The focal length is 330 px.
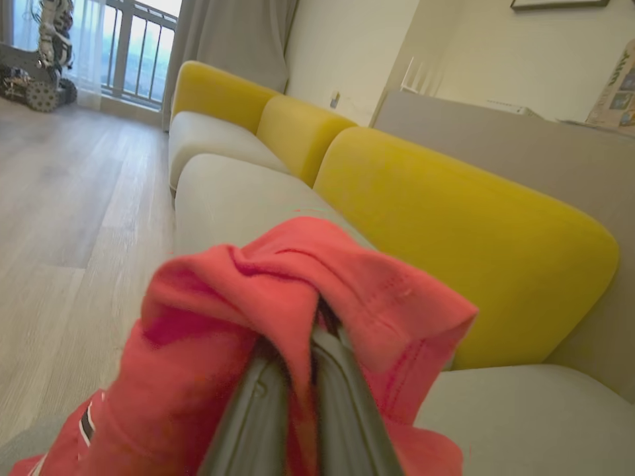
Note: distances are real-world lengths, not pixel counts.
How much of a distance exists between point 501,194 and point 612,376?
0.488m

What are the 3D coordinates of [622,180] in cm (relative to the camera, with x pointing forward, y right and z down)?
(83.0, 74.9, -14.3)

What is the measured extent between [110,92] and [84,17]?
0.637m

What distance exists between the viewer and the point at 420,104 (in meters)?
1.490

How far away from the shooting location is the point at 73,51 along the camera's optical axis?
2.594 meters

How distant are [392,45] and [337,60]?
0.594 m

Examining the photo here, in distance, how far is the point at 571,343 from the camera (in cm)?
84.9

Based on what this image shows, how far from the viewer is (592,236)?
698 mm

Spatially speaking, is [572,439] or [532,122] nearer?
[572,439]

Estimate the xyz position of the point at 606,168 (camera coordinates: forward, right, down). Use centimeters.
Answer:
(86.2, 73.6, -17.7)

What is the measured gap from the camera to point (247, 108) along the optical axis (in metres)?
2.477

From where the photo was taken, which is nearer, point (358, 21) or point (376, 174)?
point (376, 174)

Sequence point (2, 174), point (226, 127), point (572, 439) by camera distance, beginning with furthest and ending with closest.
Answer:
point (226, 127) > point (2, 174) > point (572, 439)

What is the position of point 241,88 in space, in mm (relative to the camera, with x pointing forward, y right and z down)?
(2413, -568, -1107)

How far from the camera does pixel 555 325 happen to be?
0.736 meters

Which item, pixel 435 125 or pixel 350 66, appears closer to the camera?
pixel 435 125

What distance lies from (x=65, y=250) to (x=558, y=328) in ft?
4.566

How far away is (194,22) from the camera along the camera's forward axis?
2.813m

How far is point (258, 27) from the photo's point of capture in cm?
288.3

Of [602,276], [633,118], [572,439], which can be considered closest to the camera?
[572,439]

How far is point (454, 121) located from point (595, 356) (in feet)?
2.948

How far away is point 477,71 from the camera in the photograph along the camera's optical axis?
66.40 inches

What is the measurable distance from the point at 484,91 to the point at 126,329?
1.809 m
